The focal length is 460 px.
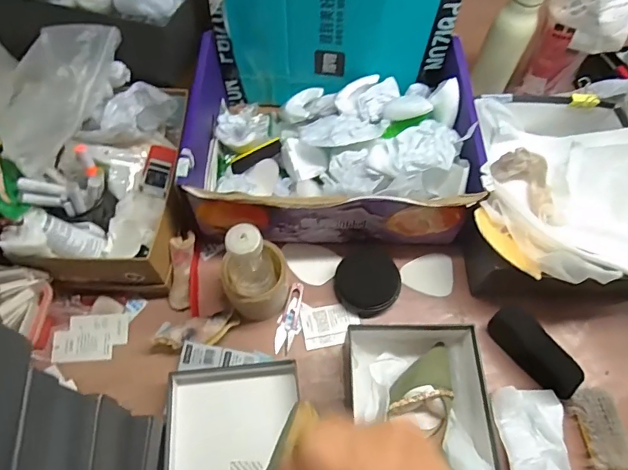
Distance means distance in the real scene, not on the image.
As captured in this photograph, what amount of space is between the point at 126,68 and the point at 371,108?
0.374 m

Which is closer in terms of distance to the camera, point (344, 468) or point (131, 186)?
point (344, 468)

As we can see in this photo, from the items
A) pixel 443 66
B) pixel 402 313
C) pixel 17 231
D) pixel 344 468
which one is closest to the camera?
pixel 344 468

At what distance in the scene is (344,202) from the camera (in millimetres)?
581

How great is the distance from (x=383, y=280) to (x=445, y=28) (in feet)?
1.257

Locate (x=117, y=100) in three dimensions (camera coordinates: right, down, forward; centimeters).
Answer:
(-28.5, -19.5, 66.4)

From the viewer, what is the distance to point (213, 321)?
61.0 cm

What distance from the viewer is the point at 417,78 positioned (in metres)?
0.744

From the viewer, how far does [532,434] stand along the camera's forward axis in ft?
1.865

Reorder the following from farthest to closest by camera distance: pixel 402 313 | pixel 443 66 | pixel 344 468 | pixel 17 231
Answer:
pixel 443 66 > pixel 402 313 > pixel 17 231 > pixel 344 468

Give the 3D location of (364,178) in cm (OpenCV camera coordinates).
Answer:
(6.9, -7.7, 62.1)

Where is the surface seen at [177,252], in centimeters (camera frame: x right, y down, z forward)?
(-19.1, 2.5, 63.9)

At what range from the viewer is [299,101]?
2.497 feet

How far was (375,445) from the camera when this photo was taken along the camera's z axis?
0.896 ft

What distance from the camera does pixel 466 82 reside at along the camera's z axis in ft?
2.132

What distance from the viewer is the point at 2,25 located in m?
0.668

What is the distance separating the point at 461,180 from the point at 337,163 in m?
0.179

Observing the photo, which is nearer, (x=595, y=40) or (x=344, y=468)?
(x=344, y=468)

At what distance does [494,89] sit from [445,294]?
1.210 feet

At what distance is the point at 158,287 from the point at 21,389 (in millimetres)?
313

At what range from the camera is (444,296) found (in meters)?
0.665

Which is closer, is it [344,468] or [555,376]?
[344,468]

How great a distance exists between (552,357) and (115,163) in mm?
660
